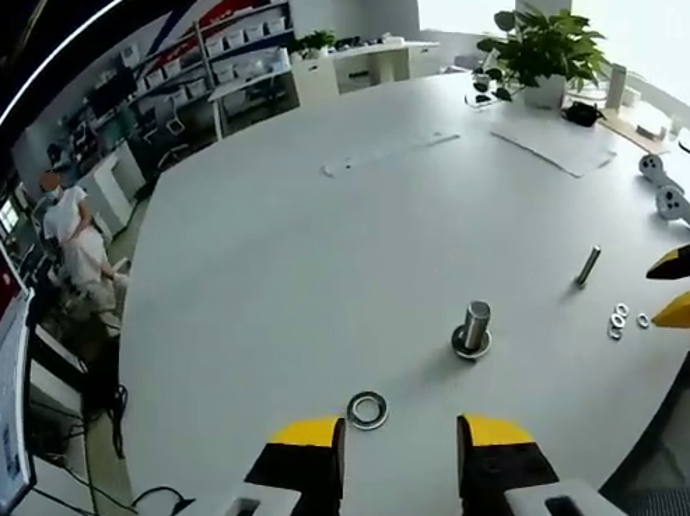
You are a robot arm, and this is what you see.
pixel of the dark washer: (x=367, y=409)
farther one between the spot at pixel (x=374, y=125) and the white table at pixel (x=293, y=256): The spot at pixel (x=374, y=125)
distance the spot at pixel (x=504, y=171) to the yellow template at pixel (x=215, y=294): Not in the image
thick stud position in the image: (x=472, y=326)
